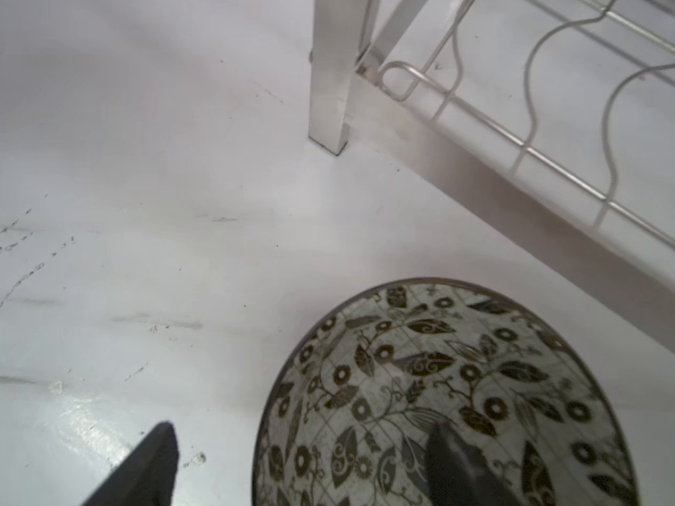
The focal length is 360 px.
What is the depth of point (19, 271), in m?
0.183
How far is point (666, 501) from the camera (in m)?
0.156
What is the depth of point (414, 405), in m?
0.159
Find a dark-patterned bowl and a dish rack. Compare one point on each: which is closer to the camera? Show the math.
Dark-patterned bowl: pixel (430, 350), depth ≈ 15.2 cm
Dish rack: pixel (600, 100), depth ≈ 19.4 cm
Comparison: 15.2 < 19.4
Answer: dark-patterned bowl
